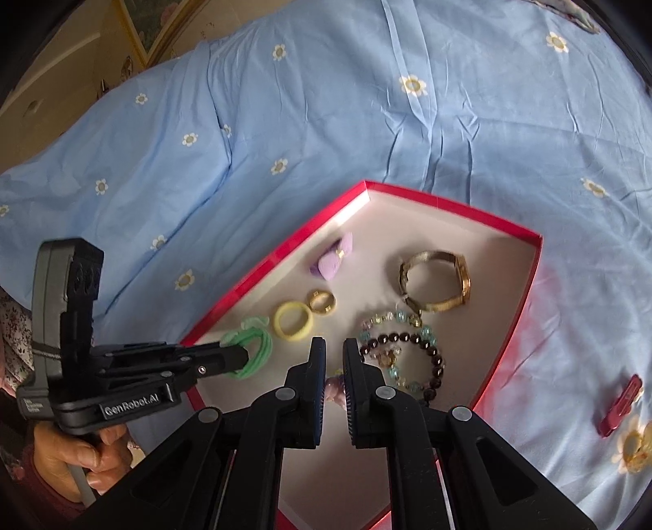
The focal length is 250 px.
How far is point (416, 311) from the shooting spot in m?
0.181

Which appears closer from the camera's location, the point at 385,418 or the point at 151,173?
the point at 385,418

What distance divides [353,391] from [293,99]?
573 mm

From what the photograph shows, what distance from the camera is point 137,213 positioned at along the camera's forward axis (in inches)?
18.67

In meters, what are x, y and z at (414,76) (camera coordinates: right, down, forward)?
(0.139, -0.342, 0.301)

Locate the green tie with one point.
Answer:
(257, 351)

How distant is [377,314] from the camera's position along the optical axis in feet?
0.635

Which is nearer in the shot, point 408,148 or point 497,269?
point 497,269

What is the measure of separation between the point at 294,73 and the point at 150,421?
2.162 feet

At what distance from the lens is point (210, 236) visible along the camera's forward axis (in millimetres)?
434

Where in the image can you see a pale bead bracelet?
(397, 320)

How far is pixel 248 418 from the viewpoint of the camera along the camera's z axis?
0.065m

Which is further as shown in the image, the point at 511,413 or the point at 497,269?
the point at 497,269

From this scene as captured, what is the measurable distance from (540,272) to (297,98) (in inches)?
21.14

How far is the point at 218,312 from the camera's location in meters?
0.217

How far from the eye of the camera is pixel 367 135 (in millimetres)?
388

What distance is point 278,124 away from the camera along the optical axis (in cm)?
49.7

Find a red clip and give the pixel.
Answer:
(620, 404)

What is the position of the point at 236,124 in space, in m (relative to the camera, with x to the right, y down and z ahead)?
(-0.264, -0.433, 0.568)

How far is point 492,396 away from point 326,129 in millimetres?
493
